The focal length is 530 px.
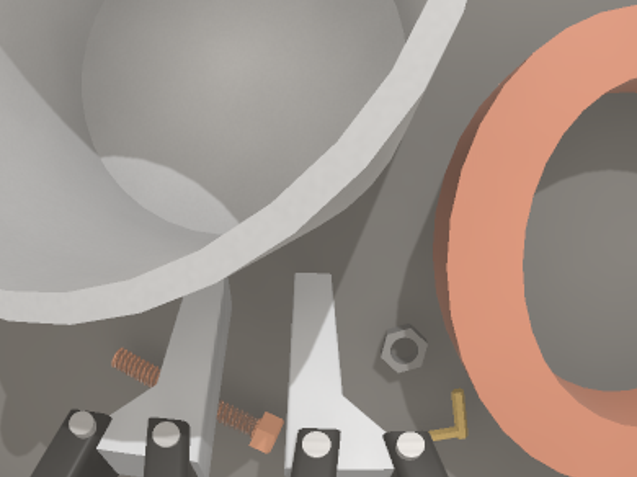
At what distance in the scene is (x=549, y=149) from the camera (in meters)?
0.092

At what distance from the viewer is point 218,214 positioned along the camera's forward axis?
12.0cm

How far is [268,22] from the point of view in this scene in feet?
0.377

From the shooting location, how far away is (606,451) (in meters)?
0.095

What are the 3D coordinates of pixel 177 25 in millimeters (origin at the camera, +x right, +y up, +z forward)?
(-34, 52, 117)

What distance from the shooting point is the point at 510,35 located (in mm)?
113

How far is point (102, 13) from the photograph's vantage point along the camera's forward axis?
4.68 inches

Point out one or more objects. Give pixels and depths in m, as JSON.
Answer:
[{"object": "bolt", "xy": [253, 425], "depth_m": 0.121}, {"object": "hex key", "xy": [459, 420], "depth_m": 0.119}, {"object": "nut", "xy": [404, 361], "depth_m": 0.119}, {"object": "mug", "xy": [129, 51], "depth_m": 0.119}]

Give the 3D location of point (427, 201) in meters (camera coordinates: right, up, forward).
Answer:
(0.025, 0.008, 0.119)

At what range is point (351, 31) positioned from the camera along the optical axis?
0.371ft

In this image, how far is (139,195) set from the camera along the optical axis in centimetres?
12.1
